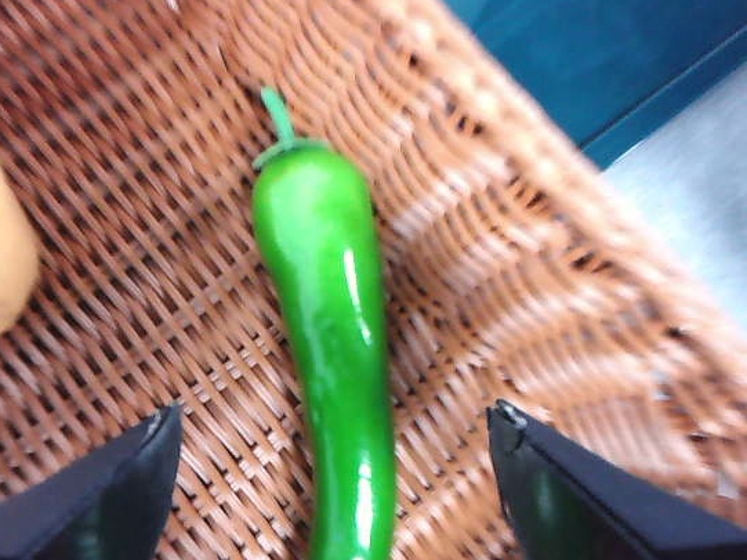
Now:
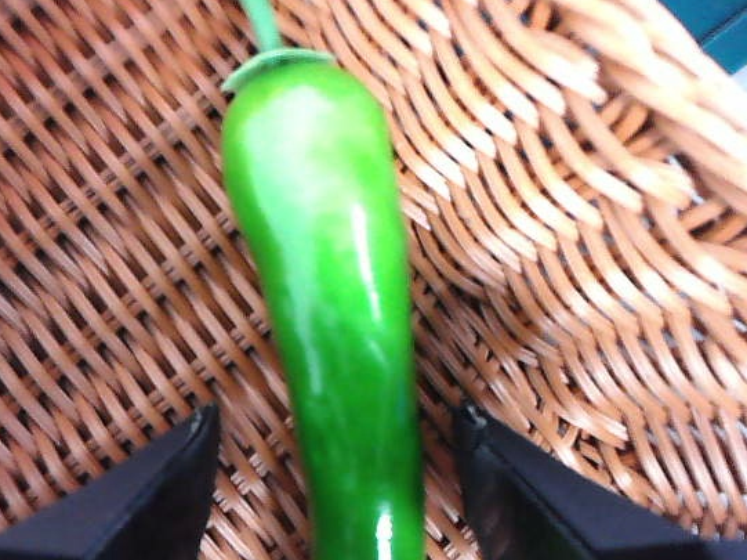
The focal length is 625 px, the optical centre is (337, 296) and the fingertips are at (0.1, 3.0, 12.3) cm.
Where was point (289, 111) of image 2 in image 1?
[300, 182]
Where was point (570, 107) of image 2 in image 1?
[490, 184]
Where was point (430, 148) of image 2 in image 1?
[399, 208]
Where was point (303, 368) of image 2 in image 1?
[308, 358]
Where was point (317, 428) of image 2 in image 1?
[319, 401]
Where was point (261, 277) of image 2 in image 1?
[278, 295]
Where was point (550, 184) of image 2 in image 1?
[480, 234]
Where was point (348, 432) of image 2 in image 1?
[341, 401]
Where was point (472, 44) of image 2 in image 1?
[426, 142]
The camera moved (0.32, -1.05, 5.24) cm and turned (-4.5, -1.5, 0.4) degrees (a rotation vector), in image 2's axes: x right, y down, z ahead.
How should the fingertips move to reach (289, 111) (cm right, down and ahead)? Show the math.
Match in image 1: (300, 182)
Lens distortion: small
With the camera's turn undone = (300, 182) rotated by (4.5, 1.5, -0.4) degrees = (315, 131)
Parallax in x = 315 − 289 = 26 px
Pixels from centre = 315 − 337 = -22 px
Depth = (focal length × move right − pixels from centre × move ahead) / parallax = (625 × 0.32 − (-22) × 5.24) / 26 = (200 − (-115.28)) / 26 = 315.28 / 26 = 12.1 cm
Right of the camera = (x − centre x) × depth / focal length = (289 − 337) × 12.1 / 625 = -0.9 cm
Down from the camera = (y − centre y) × depth / focal length = (111 − 296) × 12.1 / 625 = -3.6 cm
Offset = (right, down, depth) − fingertips = (-0.9, -3.6, 12.1) − (0.1, 3.0, 12.3) = (-1.0, -6.6, -0.2) cm
Between the fingers? no
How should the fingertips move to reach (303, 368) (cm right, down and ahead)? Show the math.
Match in image 1: (308, 358)
Lens distortion: small
With the camera's turn undone = (308, 358) rotated by (4.5, 1.5, -0.4) degrees = (325, 309)
Parallax in y = 309 − 368 = -59 px
Pixels from centre = 309 − 296 = 13 px
Depth = (focal length × move down − pixels from centre × move ahead) / parallax = (625 × (-1.05) − 13 × 5.24) / (-59) = (-656.25 − 68.12) / (-59) = -724.37 / (-59) = 12.3 cm
Right of the camera = (x − centre x) × depth / focal length = (303 − 337) × 12.3 / 625 = -0.7 cm
Down from the camera = (y − centre y) × depth / focal length = (368 − 296) × 12.3 / 625 = 1.4 cm
Offset = (right, down, depth) − fingertips = (-0.7, 1.4, 12.3) − (0.1, 3.0, 12.3) = (-0.8, -1.6, 0.0) cm
Between the fingers? maybe
